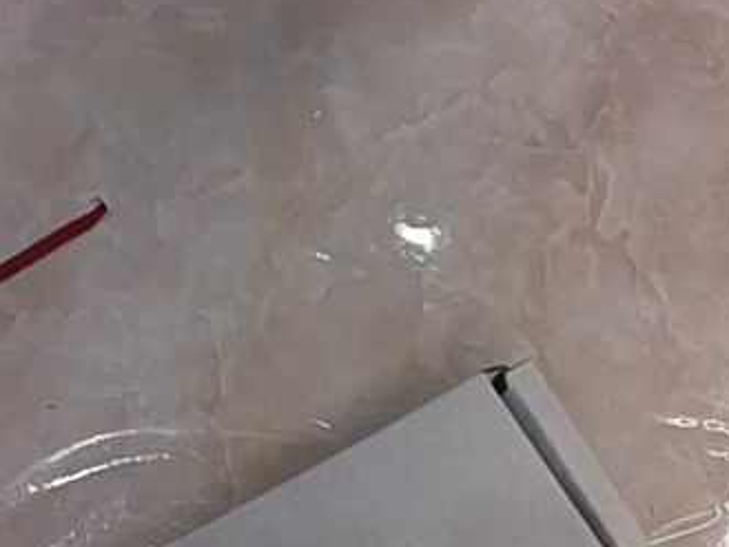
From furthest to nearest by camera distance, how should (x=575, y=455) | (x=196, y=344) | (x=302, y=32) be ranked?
(x=302, y=32)
(x=196, y=344)
(x=575, y=455)

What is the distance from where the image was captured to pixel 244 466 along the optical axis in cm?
19.4

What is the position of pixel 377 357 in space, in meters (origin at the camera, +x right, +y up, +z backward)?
(0.004, -0.022, -0.209)

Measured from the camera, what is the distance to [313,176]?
0.762ft

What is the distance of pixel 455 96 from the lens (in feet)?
0.817

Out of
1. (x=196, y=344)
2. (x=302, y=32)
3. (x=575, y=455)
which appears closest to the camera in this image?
(x=575, y=455)

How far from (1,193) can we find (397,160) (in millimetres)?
124

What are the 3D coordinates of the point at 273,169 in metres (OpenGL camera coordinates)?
(-0.027, 0.031, -0.233)

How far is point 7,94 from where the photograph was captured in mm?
240

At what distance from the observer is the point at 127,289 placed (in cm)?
21.3

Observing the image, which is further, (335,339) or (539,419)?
(335,339)

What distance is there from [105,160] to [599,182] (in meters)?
0.154

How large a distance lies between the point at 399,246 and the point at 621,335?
69 millimetres

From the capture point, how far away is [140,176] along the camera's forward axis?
22.9cm

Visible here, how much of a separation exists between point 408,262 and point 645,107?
10.4 cm

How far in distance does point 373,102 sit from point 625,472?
136mm

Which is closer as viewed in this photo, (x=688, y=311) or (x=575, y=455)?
(x=575, y=455)

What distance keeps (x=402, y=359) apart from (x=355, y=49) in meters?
0.109

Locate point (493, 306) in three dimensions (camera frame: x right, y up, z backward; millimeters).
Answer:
(36, -9, -217)

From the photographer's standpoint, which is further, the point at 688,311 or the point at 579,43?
the point at 579,43

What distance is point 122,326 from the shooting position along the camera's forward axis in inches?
8.17

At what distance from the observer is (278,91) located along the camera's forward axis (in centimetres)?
24.6

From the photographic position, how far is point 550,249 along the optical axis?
0.226m
